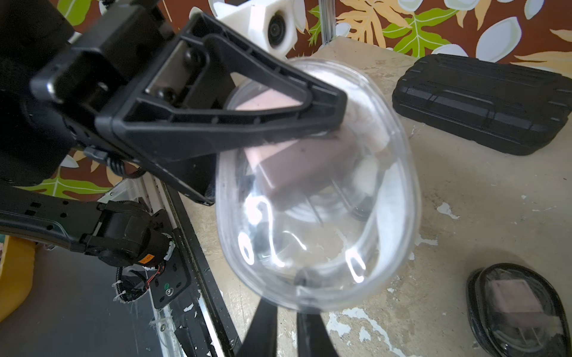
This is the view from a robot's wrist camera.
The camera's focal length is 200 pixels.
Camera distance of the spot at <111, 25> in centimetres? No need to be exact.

8 centimetres

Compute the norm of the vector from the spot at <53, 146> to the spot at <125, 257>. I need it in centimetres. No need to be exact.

27 centimetres

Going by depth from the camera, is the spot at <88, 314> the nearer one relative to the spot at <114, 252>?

No

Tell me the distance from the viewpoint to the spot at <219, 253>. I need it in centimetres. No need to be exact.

40 centimetres

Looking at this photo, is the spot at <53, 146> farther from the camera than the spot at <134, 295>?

No

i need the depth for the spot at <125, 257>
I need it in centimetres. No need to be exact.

33 centimetres

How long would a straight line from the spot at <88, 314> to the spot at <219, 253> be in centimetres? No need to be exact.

28 centimetres

